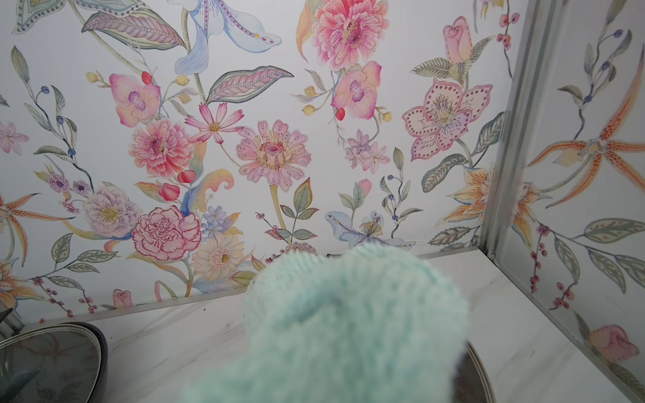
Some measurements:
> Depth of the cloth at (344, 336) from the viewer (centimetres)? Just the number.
7.2
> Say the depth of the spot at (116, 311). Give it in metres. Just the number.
0.615
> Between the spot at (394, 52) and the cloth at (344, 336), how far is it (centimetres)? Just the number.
50.6
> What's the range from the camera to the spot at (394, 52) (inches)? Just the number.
18.6
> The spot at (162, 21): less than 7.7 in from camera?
no
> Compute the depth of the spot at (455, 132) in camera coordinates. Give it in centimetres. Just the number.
55.5
